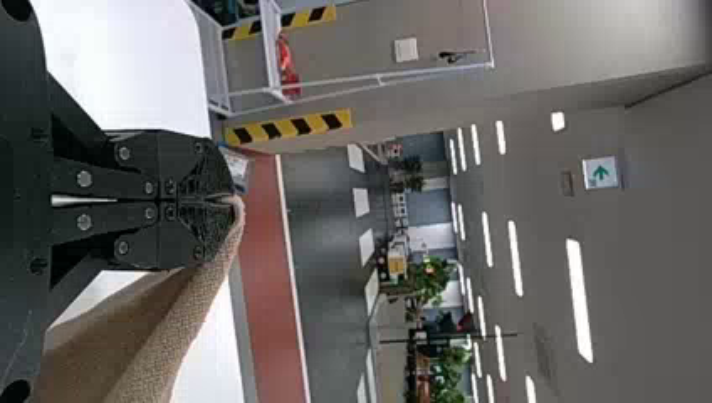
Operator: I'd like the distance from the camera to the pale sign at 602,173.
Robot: About 273.4 centimeters
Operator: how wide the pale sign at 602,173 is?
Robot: About 22.9 centimeters
